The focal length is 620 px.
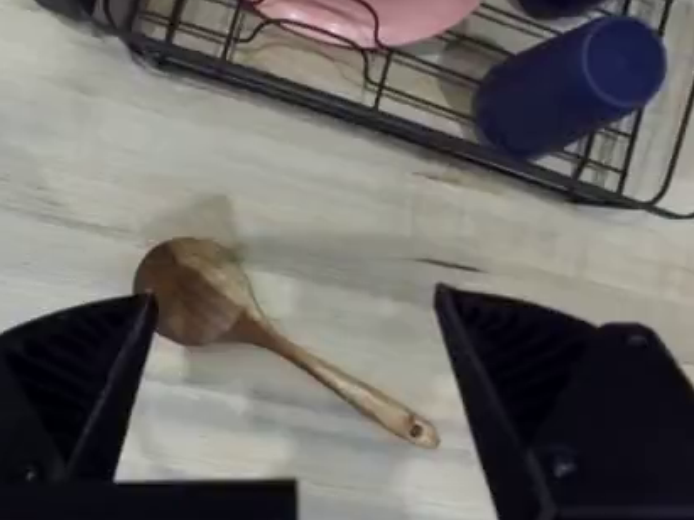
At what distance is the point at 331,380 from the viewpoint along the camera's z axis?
433 millimetres

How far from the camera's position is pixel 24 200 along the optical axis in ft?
1.293

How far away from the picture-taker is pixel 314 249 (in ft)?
1.436

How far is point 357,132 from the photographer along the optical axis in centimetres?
44.5

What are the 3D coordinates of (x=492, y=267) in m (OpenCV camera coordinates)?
(0.106, 0.005, 0.467)

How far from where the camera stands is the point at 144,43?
342 mm

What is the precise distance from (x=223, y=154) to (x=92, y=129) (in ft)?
0.297

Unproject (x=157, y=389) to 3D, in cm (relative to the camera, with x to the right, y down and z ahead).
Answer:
(-12.9, 8.8, 41.2)

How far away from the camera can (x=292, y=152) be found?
43.4cm

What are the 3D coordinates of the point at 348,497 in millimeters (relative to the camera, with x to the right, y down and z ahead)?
(0, 168, 442)

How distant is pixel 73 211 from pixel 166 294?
8.5cm

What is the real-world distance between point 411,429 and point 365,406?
3.9cm

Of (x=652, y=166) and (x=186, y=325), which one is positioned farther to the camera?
(x=652, y=166)

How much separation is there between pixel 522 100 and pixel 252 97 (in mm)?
178

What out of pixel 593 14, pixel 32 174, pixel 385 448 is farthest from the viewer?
pixel 593 14

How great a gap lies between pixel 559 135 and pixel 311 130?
163 mm

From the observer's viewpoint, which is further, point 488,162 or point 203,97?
point 488,162

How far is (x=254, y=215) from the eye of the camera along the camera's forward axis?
428 mm

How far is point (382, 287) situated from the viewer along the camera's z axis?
17.66 inches

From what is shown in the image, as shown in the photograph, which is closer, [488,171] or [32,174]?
[32,174]

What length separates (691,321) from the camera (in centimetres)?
50.3

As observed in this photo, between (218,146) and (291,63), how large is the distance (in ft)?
0.259

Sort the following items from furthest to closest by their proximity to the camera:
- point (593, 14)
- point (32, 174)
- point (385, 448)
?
point (593, 14) → point (385, 448) → point (32, 174)
